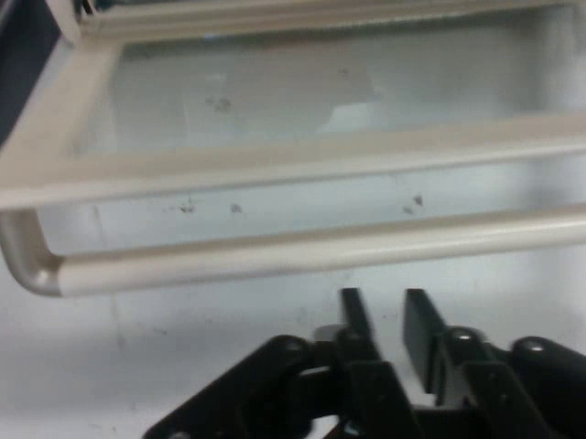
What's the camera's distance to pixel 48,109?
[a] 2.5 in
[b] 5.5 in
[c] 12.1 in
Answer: c
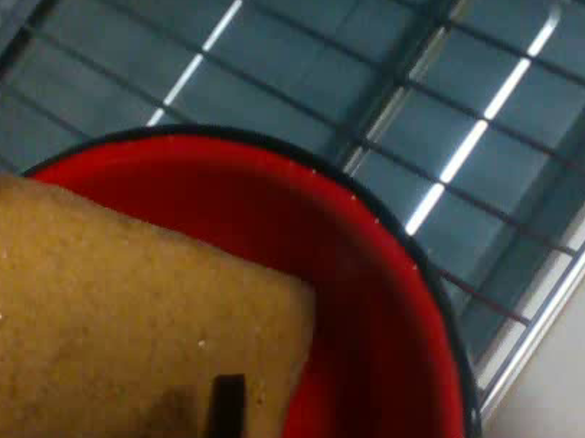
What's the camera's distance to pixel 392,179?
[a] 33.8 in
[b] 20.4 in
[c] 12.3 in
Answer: c
